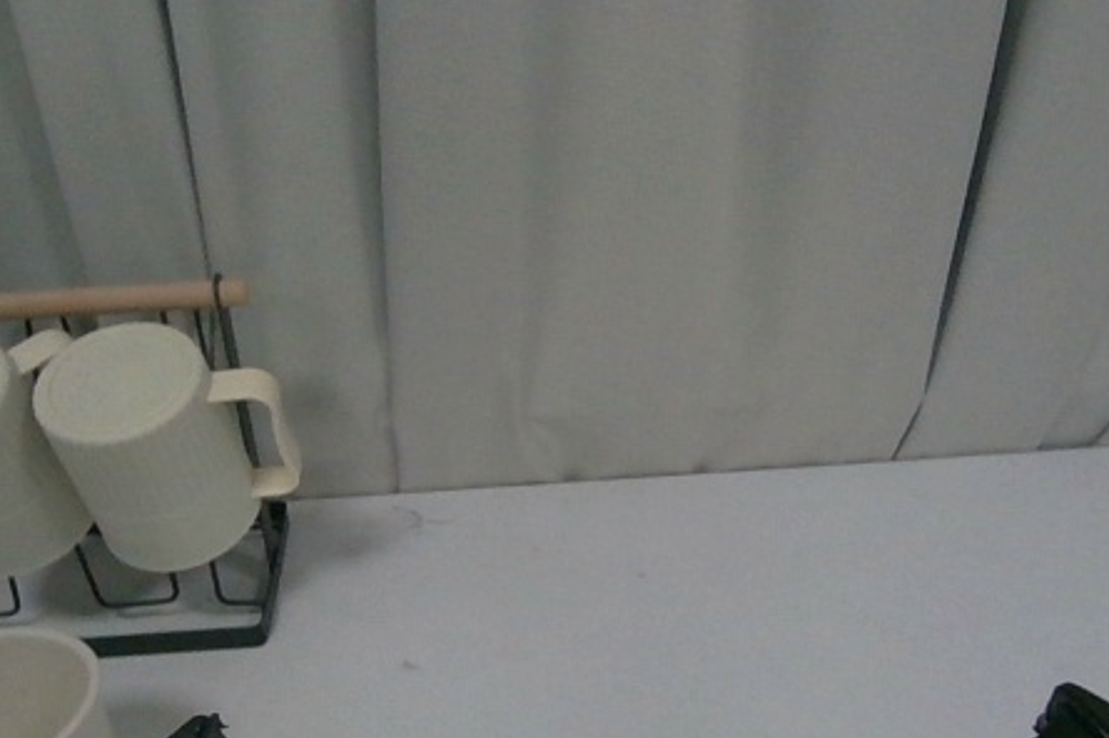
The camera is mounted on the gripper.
At what distance from the camera does the cup at [135, 417] appear (inches)?

16.6 in

With the gripper opened to 2 in, will the cup at [135, 417] fit between the fingers? True or false?

False

